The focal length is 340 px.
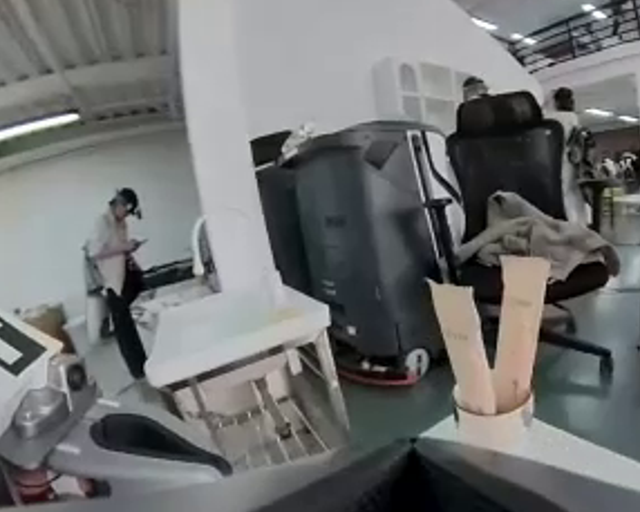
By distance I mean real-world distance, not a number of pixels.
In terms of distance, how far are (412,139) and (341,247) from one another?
523 mm

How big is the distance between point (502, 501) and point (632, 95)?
270.27 inches

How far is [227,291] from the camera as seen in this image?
1485 millimetres

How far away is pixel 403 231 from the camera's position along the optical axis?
1.29 metres

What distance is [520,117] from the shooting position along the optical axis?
1.21 meters

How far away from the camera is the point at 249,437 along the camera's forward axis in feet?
4.78

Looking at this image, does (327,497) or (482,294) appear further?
(482,294)

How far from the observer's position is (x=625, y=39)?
11.272ft

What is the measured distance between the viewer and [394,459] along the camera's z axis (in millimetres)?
94

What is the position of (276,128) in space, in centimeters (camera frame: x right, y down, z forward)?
(-32.1, -87.4, 234.3)

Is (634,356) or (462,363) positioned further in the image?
(634,356)

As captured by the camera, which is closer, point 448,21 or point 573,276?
point 573,276

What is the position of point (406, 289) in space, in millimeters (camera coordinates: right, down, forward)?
(333, 132, 1294)

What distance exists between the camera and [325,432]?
1217mm

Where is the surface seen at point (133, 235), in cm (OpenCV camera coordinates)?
(-157.4, -17.6, 284.0)

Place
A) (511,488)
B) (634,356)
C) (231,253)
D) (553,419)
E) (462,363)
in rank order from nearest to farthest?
(511,488), (462,363), (553,419), (634,356), (231,253)

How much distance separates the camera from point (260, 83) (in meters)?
2.30

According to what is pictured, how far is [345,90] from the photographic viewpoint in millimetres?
2539

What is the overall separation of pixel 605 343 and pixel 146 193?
4.95 meters

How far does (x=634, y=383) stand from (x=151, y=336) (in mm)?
2107

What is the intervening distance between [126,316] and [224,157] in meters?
1.92

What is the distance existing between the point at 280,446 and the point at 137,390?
75.87 inches

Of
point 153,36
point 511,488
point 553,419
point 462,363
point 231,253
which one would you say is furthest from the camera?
point 153,36
